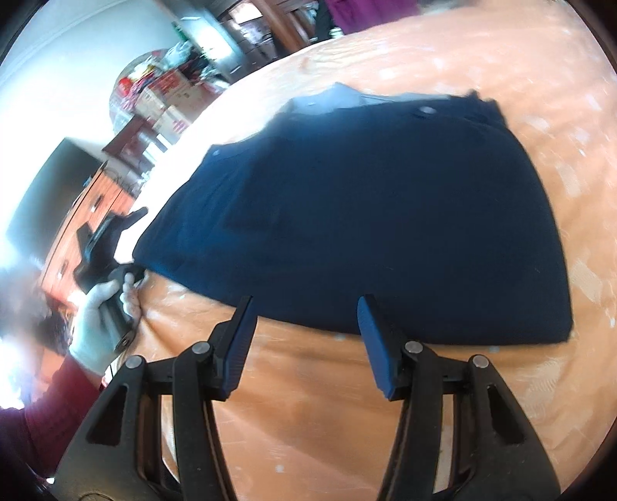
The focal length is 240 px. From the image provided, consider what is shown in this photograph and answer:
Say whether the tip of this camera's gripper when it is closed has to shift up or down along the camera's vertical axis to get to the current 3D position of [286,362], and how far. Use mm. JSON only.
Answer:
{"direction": "down", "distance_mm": 43}

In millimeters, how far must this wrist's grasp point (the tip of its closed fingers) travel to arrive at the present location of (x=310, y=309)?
34

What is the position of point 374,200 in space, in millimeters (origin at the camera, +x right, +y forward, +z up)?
(52, 178, 37)

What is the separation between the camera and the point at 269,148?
0.307m

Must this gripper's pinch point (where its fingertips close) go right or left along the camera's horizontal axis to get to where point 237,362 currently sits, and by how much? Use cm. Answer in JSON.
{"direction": "left", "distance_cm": 2.9}

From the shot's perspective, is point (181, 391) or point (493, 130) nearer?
point (181, 391)

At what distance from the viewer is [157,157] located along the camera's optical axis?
4.704ft

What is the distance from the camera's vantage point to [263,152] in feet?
1.016

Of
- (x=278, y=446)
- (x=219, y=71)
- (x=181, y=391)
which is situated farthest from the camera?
(x=219, y=71)

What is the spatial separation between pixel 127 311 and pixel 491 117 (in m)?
0.475

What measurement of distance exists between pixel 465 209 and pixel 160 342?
0.309 m

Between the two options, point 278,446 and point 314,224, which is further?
point 314,224

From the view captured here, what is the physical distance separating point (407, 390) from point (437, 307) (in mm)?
71

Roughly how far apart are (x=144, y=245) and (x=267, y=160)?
0.259 m

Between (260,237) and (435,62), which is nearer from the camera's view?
(260,237)

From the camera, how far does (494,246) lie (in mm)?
112

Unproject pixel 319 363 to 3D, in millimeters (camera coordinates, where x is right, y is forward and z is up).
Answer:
(8, 142, -75)

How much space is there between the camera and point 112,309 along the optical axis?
0.750 feet

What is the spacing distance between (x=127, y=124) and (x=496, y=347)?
2162 mm

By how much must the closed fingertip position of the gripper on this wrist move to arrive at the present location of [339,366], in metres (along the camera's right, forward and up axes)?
(0.019, 0.006, -0.037)

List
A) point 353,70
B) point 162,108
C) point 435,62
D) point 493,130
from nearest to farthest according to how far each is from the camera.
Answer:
point 493,130 → point 435,62 → point 353,70 → point 162,108

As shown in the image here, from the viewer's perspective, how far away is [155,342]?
0.218m

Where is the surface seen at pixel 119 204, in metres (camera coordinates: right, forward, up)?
(-1.101, 1.068, 0.256)

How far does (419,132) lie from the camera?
18.5 cm

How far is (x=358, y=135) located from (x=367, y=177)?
6.5cm

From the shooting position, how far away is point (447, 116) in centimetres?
18.0

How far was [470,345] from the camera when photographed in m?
0.101
